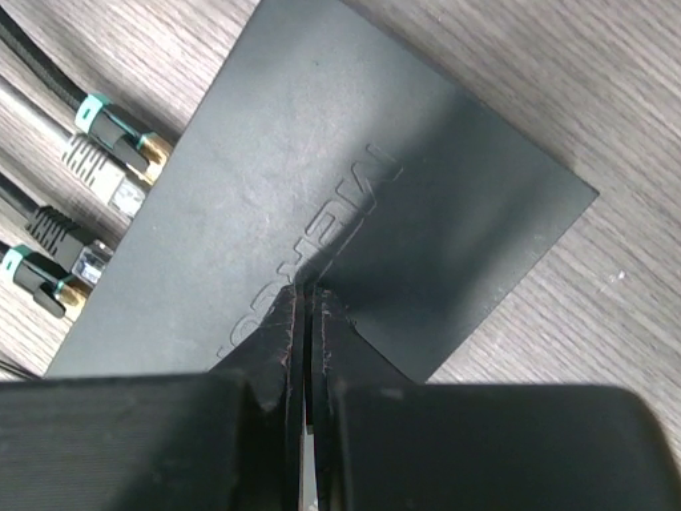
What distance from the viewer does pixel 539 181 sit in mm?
134

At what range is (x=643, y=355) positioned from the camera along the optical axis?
0.170 metres

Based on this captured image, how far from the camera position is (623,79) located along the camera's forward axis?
0.147 meters

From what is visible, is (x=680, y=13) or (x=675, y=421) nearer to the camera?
(x=680, y=13)

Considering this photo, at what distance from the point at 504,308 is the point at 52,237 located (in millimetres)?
152

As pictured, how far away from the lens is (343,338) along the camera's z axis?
4.05 inches

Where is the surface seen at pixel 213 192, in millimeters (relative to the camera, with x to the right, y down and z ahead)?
(-37, -18, 148)

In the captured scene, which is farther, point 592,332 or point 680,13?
point 592,332

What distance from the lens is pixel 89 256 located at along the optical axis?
169 mm

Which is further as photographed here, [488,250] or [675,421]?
[675,421]

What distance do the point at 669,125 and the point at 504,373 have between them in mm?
90

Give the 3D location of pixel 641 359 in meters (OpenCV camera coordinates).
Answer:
(0.096, 0.033, 0.170)

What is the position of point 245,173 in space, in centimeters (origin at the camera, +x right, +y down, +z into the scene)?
(-2.7, -2.3, 14.5)

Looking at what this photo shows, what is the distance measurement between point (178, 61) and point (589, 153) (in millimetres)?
130

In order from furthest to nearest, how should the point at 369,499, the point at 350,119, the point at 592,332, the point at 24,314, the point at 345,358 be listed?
the point at 24,314, the point at 592,332, the point at 350,119, the point at 345,358, the point at 369,499

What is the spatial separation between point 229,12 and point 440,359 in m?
0.123

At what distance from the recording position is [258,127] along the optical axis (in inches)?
5.54

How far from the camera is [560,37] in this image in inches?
5.77

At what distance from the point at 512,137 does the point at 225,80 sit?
0.077 m

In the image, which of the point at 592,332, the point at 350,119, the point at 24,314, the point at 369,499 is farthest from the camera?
the point at 24,314

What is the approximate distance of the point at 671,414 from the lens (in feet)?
0.570

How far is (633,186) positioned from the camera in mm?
155

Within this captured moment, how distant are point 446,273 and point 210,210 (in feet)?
0.227
